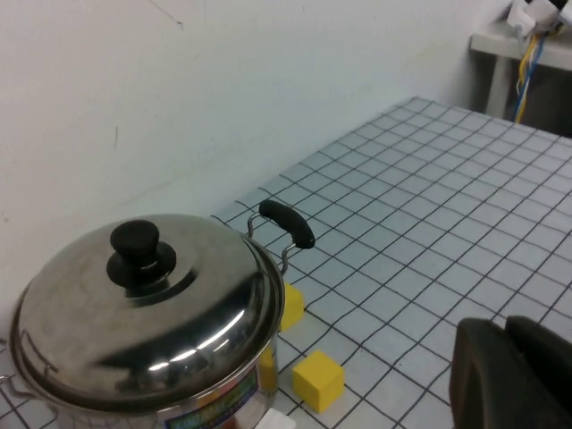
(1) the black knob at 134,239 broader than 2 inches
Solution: no
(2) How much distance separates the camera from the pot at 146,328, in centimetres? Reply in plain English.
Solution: The camera sees the pot at 146,328 at a depth of 40.1 centimetres.
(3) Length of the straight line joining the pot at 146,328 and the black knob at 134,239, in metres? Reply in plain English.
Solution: The estimated distance from the black knob at 134,239 to the pot at 146,328 is 0.068 metres.
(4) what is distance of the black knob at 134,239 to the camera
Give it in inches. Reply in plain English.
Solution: The camera sees the black knob at 134,239 at a depth of 16.3 inches.
